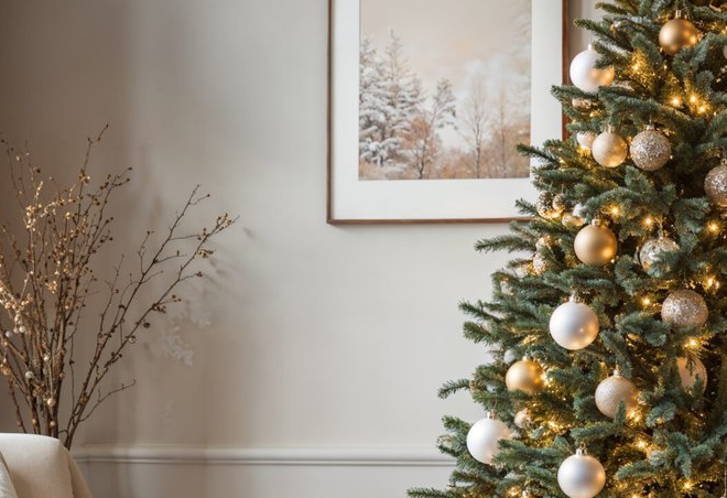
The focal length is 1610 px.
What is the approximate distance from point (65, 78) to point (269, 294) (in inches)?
34.8

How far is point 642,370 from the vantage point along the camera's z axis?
140 inches

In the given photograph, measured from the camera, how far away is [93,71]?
15.5 ft

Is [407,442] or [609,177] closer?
[609,177]

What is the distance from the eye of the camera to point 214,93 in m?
4.65

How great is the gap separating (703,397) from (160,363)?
5.66 feet

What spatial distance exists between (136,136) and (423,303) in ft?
3.18

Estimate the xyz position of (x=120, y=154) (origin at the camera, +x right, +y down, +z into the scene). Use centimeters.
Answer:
(-70, -27, 468)

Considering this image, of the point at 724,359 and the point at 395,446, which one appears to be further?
the point at 395,446

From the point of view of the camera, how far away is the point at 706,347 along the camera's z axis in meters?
3.58

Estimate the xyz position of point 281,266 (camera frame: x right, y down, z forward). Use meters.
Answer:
(-0.23, 0.05, 4.57)

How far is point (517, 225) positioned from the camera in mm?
3837

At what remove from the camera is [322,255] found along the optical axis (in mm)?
4550

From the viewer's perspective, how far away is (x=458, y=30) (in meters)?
4.50

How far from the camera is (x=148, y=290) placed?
4619 millimetres

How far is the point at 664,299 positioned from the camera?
3574 mm

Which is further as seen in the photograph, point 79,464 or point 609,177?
point 79,464

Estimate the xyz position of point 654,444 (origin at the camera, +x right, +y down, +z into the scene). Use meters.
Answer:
(0.64, 0.43, 3.50)

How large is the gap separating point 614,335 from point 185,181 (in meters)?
1.59

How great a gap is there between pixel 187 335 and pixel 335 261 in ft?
1.57

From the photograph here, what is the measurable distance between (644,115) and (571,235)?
1.03 ft
